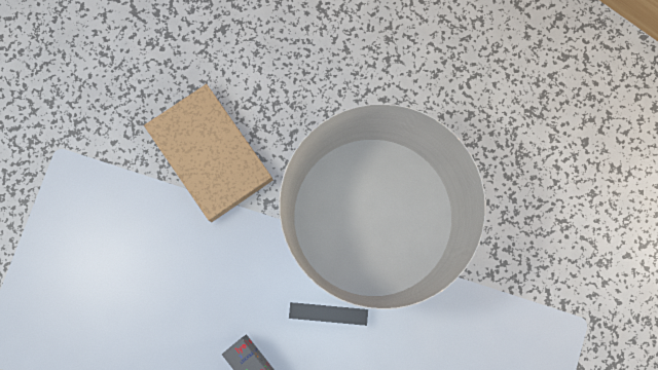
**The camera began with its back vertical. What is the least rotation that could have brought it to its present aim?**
82 degrees.

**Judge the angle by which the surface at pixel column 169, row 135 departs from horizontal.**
0 degrees.

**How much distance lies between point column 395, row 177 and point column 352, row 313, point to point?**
0.17m.

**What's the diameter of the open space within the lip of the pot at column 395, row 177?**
0.21m.

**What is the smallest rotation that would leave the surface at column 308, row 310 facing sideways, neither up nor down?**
89 degrees.

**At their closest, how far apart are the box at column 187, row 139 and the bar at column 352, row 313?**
0.13m.

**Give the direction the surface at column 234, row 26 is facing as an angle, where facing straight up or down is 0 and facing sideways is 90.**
0 degrees.

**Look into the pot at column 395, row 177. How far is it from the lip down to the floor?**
0.13m.

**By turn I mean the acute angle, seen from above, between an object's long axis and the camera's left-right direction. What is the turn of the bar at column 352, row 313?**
5 degrees.

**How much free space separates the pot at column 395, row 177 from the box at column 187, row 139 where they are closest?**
0.03m.

